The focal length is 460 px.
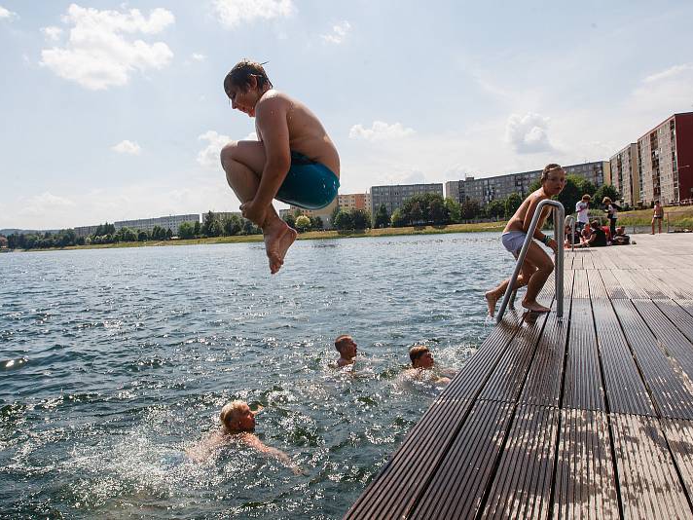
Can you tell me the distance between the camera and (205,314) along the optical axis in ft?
64.2

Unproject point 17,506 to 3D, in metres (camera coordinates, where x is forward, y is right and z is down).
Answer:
(5.59, -3.92, 2.94)

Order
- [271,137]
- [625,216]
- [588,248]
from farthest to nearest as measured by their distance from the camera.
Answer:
[625,216] > [588,248] > [271,137]

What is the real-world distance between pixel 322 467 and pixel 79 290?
33844mm

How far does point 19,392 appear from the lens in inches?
402

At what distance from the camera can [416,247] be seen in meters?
60.5

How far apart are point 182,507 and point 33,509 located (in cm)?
183

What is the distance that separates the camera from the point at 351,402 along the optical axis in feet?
26.2

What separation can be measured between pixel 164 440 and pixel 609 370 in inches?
245

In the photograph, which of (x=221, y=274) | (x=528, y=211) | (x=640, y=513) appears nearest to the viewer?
(x=640, y=513)

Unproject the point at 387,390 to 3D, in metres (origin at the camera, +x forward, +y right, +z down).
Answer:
(8.38, 0.75, 2.38)

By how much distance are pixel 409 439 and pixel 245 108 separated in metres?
2.17

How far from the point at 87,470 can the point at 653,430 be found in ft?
22.1

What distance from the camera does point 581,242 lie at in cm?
1997

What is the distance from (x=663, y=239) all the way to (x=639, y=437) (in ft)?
70.8

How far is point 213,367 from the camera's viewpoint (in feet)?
36.4

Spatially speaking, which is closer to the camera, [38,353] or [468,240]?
[38,353]

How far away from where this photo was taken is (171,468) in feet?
20.4

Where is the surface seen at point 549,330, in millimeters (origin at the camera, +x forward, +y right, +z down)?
(4908, 2177, 756)

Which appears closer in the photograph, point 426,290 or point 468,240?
point 426,290

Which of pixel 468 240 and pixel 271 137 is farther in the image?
pixel 468 240

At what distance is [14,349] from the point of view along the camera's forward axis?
49.2 ft

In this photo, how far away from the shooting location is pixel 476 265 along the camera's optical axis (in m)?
30.3
